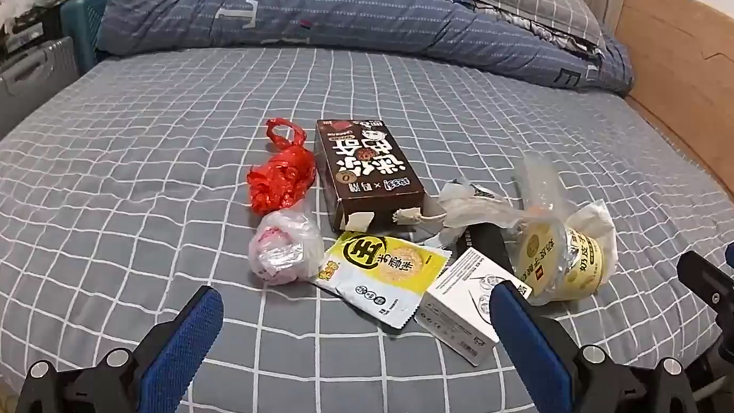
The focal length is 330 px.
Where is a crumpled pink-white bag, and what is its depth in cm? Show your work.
Location: (284, 250)
Endpoints: (248, 263), (320, 234)
Apparent span = √((320 - 248)² + (263 - 234)²) = 78 px
Actual span ≈ 6.4 cm
Depth = focal length · actual span / apparent span = 330 · 6.4 / 78 = 27.1 cm
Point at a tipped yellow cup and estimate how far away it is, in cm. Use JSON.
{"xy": [567, 260], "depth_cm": 23.4}
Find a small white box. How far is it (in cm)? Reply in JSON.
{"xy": [465, 309], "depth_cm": 22.6}
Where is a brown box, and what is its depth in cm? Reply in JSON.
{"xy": [369, 175], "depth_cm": 33.9}
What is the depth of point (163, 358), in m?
0.063
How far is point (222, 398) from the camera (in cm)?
19.1
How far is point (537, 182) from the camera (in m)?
0.386
